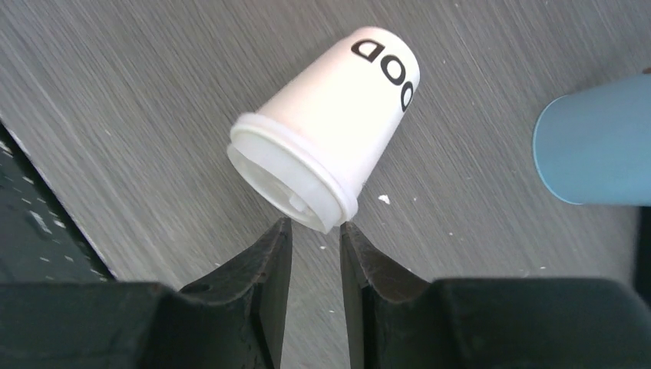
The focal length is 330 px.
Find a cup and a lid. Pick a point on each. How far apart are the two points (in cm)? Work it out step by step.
Cup: at (305, 147), depth ≈ 16.3 cm
Lid: at (279, 176), depth ≈ 16.7 cm
Gap across the image ≈ 1.9 cm
Depth gap = 16.7 − 16.3 = 0.4 cm
Straight-line distance = √(gap across the image² + depth gap²) = √(1.9² + 0.4²) = 1.9 cm
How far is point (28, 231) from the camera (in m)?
0.206
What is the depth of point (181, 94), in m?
0.232
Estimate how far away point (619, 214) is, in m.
0.330
